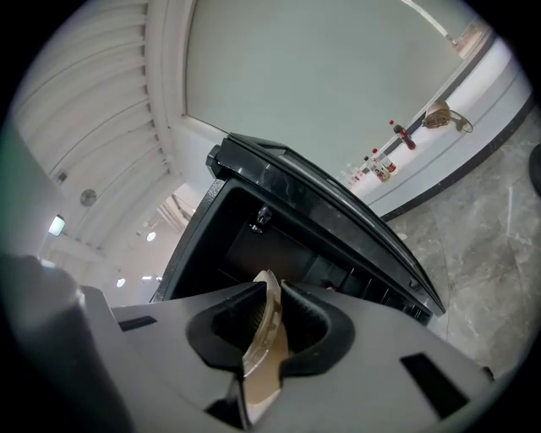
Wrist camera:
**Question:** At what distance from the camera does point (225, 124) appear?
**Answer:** ~55.7 in.

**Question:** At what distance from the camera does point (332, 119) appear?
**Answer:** ~36.4 in.

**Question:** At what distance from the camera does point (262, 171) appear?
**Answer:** ~6.8 in.

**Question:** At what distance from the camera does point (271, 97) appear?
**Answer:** ~38.7 in.

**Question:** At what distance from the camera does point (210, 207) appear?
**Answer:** ~8.5 in.

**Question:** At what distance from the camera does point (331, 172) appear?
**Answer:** ~51.7 in.

